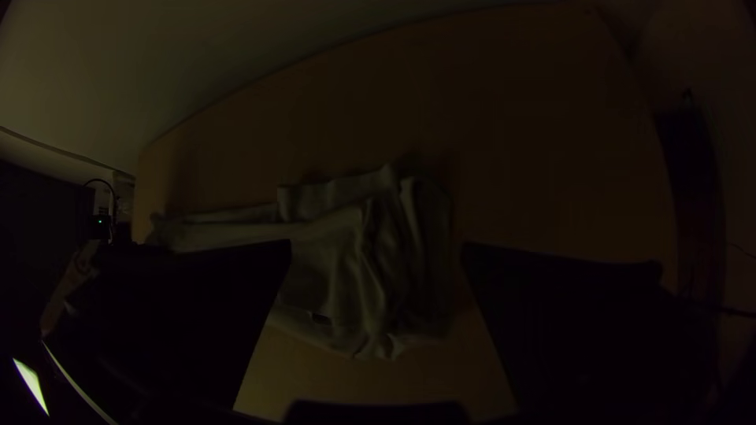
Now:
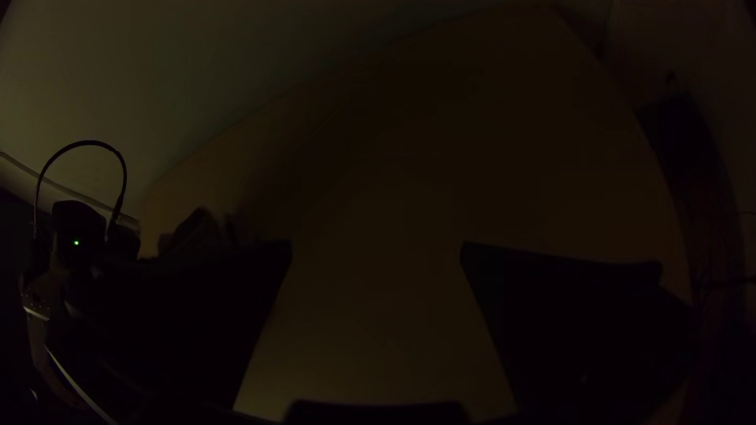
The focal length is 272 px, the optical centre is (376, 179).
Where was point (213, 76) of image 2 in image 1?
[225, 34]
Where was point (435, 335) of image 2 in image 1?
[455, 332]
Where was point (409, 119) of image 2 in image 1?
[450, 110]
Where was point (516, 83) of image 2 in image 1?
[561, 91]
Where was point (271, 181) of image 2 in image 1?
[290, 156]
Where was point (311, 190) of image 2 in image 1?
[337, 173]
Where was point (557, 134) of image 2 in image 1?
[593, 154]
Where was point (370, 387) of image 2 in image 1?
[387, 374]
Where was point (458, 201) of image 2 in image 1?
[493, 206]
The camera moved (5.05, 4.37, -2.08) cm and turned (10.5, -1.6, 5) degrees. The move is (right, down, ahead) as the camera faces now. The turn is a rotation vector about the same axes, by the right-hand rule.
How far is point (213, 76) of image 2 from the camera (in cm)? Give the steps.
Same point in image 1: (225, 34)
Lens distortion: too large to triangulate
Estimated depth ≈ 41.6 cm
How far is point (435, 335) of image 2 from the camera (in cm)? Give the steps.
Same point in image 1: (455, 332)
Lens distortion: too large to triangulate
Estimated depth ≈ 24.1 cm
